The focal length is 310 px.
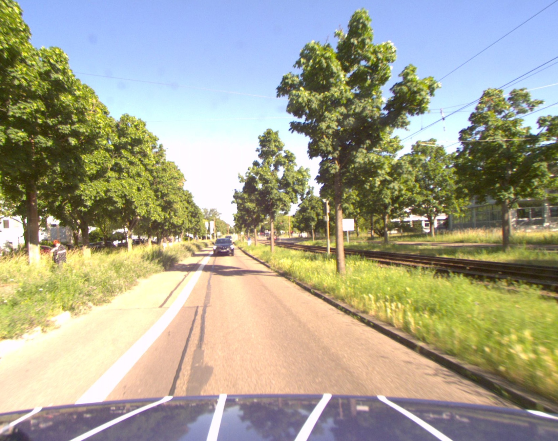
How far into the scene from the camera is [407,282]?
30.4 feet

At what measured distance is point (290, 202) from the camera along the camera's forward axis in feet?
70.9

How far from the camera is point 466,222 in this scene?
5410 cm

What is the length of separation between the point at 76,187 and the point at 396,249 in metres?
23.5

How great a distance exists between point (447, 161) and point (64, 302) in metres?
49.2

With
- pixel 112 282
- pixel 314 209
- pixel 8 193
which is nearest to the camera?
pixel 112 282

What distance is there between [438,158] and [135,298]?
4596 cm

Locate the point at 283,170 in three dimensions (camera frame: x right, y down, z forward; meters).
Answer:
(0.10, -3.45, 22.48)

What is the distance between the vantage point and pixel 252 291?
939 cm

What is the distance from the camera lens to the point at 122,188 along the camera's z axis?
667 inches

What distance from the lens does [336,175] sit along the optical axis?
10.3 m

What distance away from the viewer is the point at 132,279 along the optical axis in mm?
8530

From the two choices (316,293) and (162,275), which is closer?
(316,293)

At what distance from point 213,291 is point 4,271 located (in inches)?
330

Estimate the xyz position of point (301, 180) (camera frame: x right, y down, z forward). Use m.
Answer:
(1.38, -2.78, 23.09)

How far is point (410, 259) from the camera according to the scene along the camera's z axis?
70.5 ft

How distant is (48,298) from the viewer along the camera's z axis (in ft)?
20.3

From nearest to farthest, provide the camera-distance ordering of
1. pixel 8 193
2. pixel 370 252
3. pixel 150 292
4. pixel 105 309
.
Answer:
pixel 105 309 < pixel 150 292 < pixel 8 193 < pixel 370 252

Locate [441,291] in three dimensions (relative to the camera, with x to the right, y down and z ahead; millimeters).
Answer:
(3655, 1671, 7888)

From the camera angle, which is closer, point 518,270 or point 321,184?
point 321,184

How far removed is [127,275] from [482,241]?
3675cm

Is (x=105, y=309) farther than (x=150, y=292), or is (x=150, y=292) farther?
(x=150, y=292)

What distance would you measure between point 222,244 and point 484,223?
41227 millimetres
